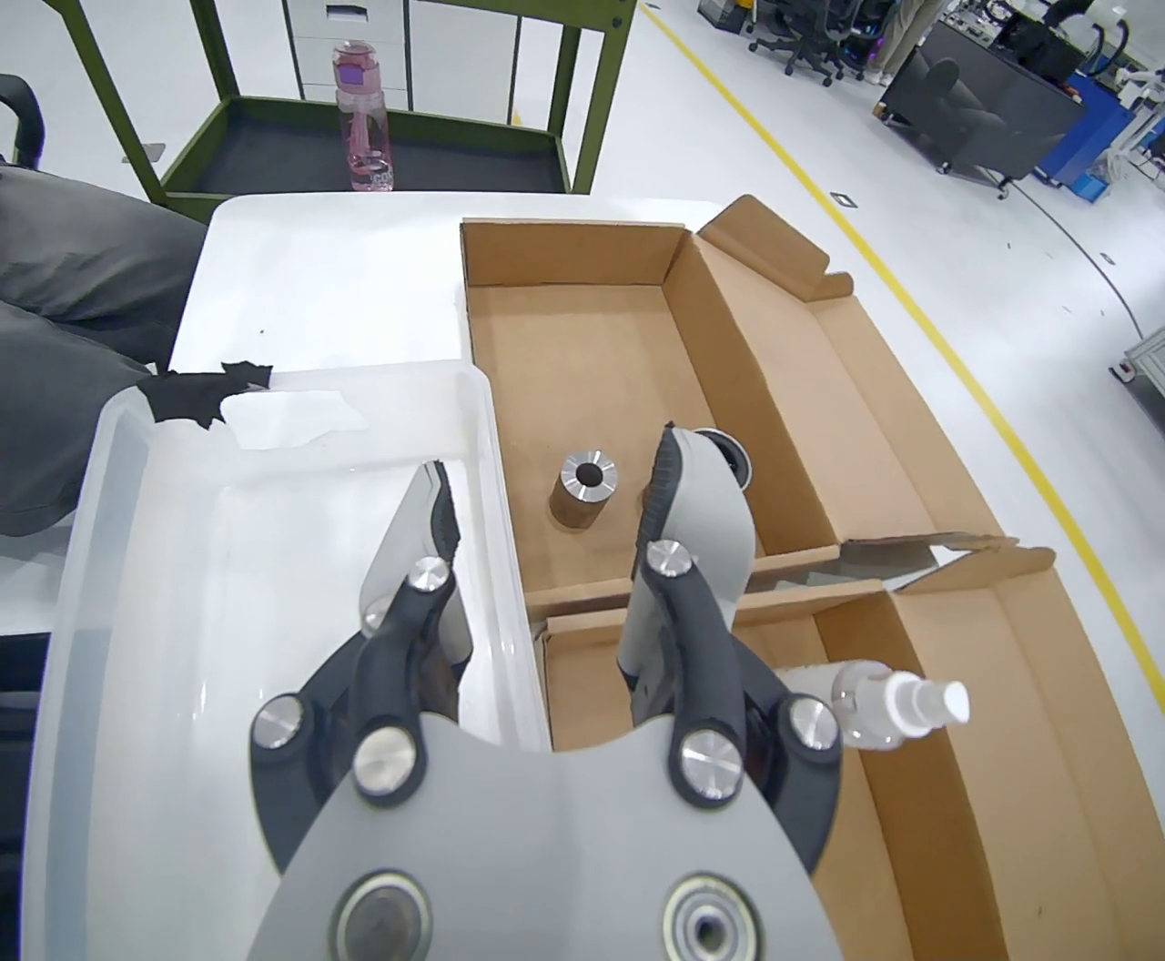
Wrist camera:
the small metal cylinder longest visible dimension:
6 cm
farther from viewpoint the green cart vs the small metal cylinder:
the green cart
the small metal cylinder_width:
4 cm
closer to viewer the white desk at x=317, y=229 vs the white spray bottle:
the white spray bottle
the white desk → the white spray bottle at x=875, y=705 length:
58 cm
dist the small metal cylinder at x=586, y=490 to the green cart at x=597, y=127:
57 cm
